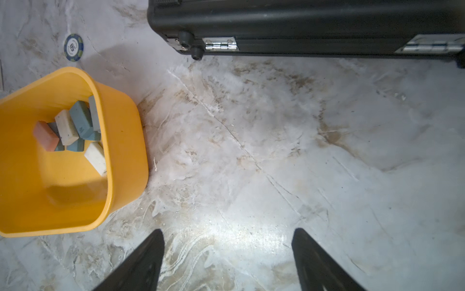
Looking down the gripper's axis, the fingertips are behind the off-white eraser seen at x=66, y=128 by 157 mm.
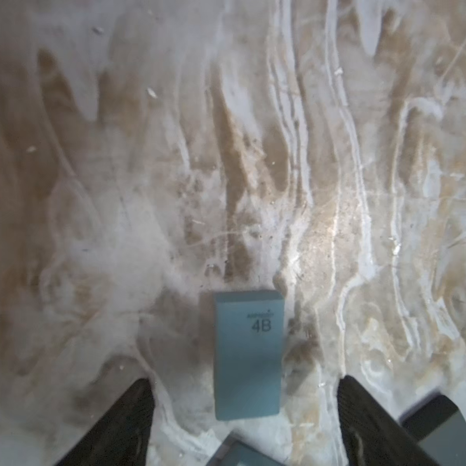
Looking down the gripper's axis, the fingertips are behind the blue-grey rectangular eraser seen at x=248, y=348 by 5 mm.
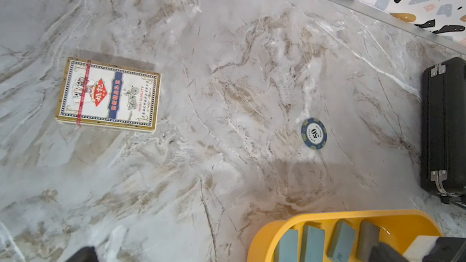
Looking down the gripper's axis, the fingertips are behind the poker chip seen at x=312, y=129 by 248 mm.
